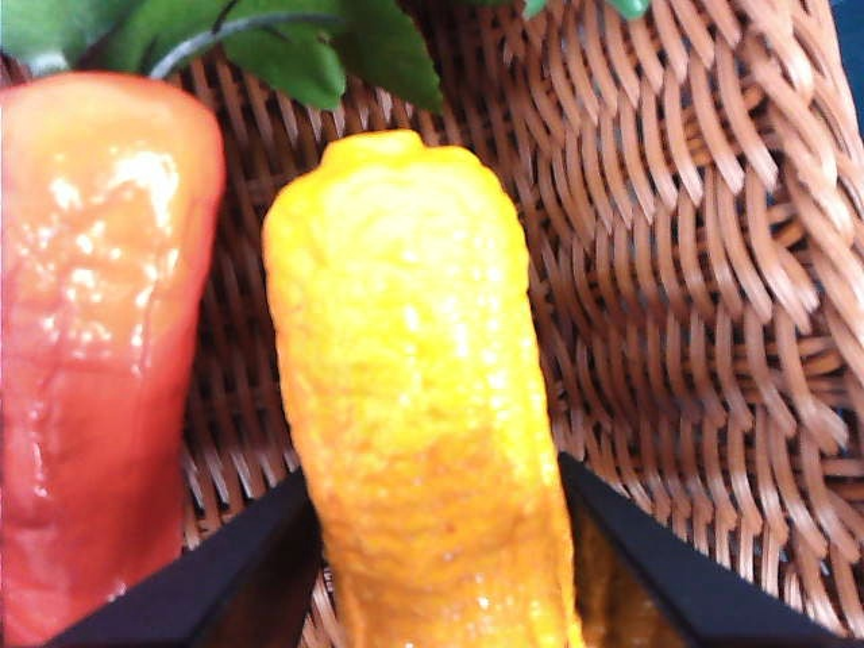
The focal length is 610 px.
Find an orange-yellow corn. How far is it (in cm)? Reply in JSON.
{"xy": [419, 390], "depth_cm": 8.7}
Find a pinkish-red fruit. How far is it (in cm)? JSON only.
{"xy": [81, 336], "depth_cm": 10.3}
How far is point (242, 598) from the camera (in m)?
0.08
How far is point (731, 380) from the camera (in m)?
0.12
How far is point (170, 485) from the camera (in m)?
0.12
